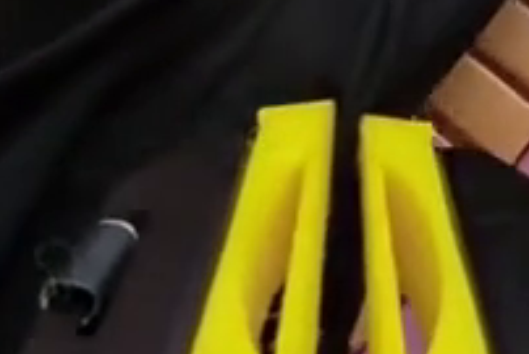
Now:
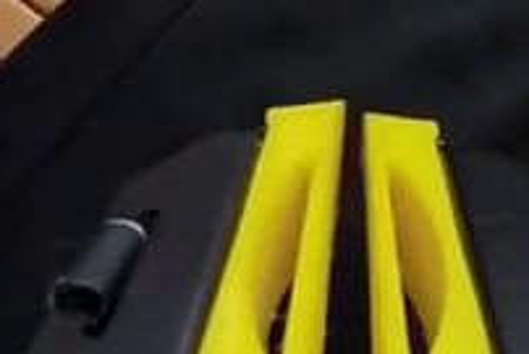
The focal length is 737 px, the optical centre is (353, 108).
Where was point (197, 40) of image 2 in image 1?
out of view
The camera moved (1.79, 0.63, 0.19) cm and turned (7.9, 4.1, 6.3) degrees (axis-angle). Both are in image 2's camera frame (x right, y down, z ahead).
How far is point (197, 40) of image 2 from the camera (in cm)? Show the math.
In image 1: out of view, so can't triangulate
Estimated depth ≈ 19.8 cm
